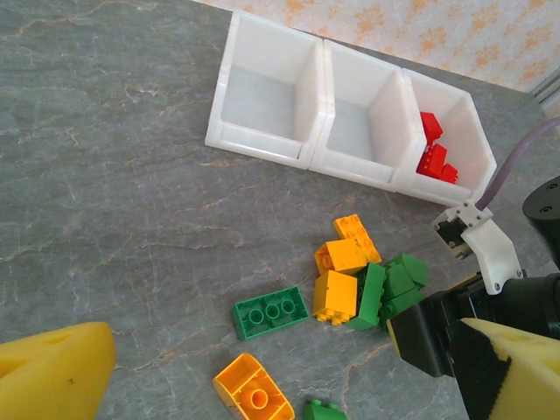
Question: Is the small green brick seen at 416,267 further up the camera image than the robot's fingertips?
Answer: Yes.

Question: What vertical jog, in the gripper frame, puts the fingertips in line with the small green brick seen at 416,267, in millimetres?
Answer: 147 millimetres down.

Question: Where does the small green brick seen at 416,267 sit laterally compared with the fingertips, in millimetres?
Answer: 150 millimetres to the right.

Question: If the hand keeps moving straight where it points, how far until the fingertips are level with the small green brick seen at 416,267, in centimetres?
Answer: Roughly 24.4 centimetres.

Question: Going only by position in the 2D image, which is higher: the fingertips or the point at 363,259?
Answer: The point at 363,259.

